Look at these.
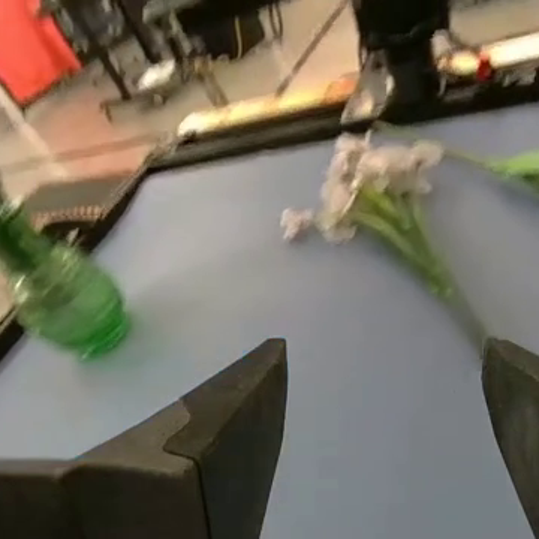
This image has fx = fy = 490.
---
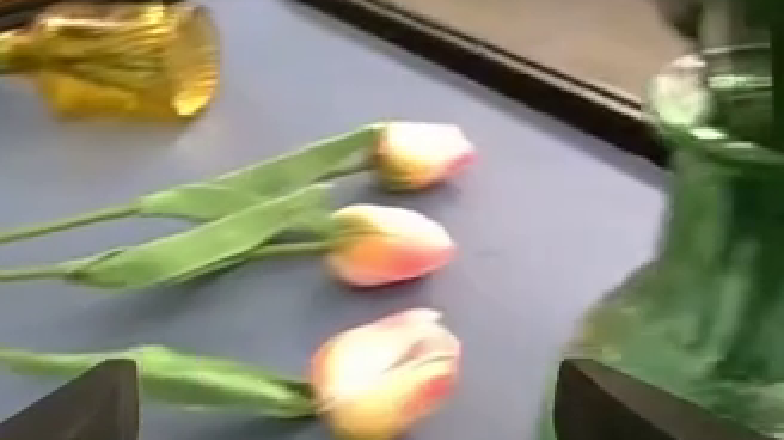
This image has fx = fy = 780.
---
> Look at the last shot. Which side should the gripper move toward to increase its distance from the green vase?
Left.
